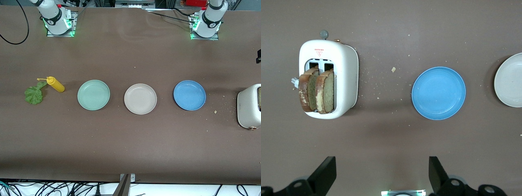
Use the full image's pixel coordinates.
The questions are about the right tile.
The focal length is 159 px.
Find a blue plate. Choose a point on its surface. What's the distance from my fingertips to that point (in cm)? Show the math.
Where the fingertips would meet: at (382, 159), depth ≈ 16.4 cm
Blue plate: at (438, 92), depth ≈ 59.6 cm
Ahead = object depth − fingertip depth = 59.6 − 16.4 = 43.2 cm
Right of the fingertips ≈ 18.5 cm
Down from the fingertips ≈ -8.8 cm
Straight-line distance = √(ahead² + right² + down²) = √(43.2² + 18.5² + (-8.8)²) = 47.8 cm
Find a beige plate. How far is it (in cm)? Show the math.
Pixel: (510, 81)
Edge pixels: (507, 58), (507, 105)
Apparent size = 105 − 58 = 47 px
Actual size ≈ 17.2 cm
Depth = focal length × actual size / apparent size = 159 × 17.2 / 47 = 58.2 cm
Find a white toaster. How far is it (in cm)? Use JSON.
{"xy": [344, 77], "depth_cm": 43.0}
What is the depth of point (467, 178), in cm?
67.7
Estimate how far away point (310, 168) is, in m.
0.677
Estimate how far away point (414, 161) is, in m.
0.664
